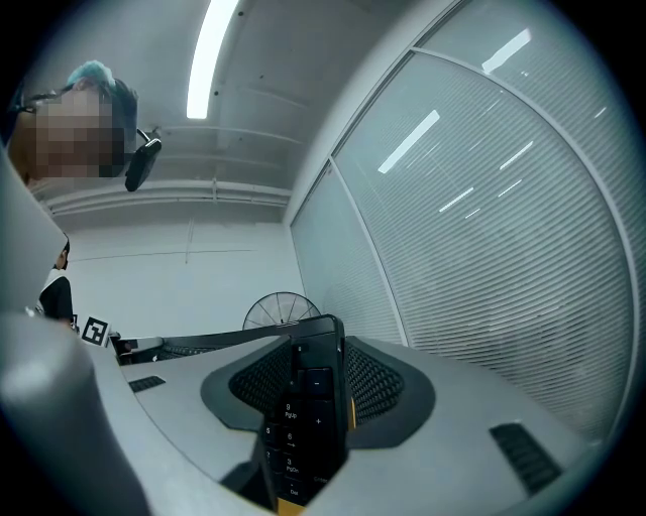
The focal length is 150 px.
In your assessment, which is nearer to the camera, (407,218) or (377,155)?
(407,218)

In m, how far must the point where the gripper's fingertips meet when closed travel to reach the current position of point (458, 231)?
0.718

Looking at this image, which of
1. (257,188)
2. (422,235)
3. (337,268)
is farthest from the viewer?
(257,188)

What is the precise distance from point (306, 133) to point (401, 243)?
1.853 meters

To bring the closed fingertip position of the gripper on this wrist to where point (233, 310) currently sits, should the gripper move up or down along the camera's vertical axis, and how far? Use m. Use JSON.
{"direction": "down", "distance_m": 0.486}

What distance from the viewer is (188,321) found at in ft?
3.827

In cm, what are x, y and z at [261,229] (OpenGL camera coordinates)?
(-83.3, 41.3, -199.1)

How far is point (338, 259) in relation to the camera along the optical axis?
120.2 cm

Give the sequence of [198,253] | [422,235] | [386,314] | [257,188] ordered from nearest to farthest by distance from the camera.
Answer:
[422,235], [386,314], [198,253], [257,188]

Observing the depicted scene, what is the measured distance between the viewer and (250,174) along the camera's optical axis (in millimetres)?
2048

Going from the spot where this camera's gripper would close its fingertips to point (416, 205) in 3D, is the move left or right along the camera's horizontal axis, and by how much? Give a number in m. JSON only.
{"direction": "right", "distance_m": 0.468}

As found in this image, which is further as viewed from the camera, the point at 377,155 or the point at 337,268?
the point at 337,268

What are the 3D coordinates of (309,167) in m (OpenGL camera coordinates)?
(-0.151, 1.032, -1.565)

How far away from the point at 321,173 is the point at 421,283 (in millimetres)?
1304

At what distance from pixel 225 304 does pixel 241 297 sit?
0.186m

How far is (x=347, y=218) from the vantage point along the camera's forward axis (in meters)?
1.100

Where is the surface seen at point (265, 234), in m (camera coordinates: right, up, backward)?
(-0.768, 0.340, -1.980)

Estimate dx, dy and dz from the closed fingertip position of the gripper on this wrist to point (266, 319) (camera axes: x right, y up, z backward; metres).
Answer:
(-0.498, -0.497, -1.181)

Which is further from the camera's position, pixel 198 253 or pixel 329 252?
pixel 198 253

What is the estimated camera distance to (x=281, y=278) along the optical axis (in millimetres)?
1766

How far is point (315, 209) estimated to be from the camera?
1497mm

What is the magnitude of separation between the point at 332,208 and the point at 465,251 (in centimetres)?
100.0

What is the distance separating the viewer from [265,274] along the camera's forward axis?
68.06 inches

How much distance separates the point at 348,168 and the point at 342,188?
0.163 m

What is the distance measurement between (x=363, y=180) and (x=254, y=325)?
1452 mm

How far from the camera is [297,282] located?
5.909 feet

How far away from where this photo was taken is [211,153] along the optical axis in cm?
162.1
